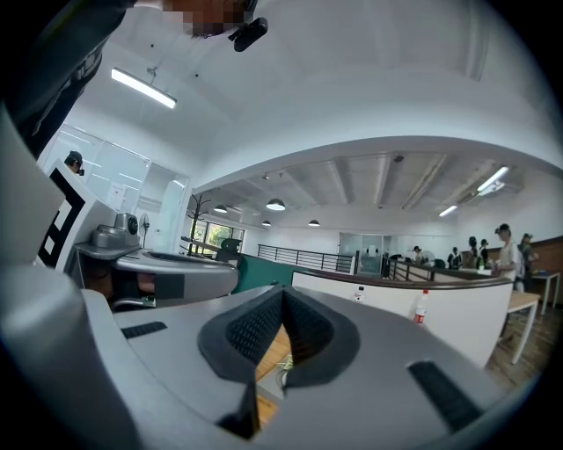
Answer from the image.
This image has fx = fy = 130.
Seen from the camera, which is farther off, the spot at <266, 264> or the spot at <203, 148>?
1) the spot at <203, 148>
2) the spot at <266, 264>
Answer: 1
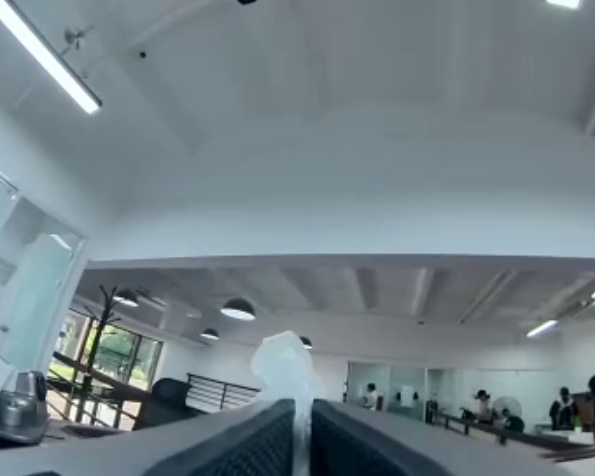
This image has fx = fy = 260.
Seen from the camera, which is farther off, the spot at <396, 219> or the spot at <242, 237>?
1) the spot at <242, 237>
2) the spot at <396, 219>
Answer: 1
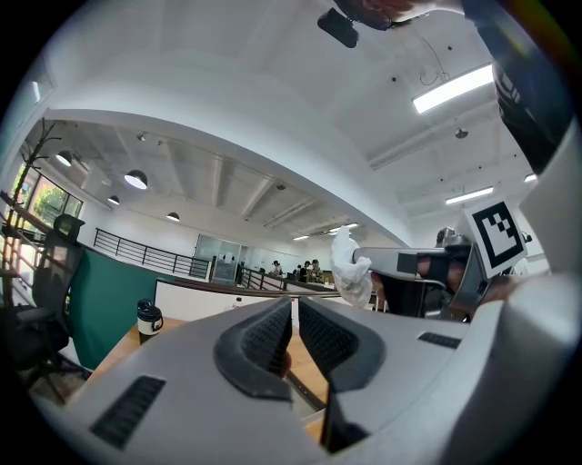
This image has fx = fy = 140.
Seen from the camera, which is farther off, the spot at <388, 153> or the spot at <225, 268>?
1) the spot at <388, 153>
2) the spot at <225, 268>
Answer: 2
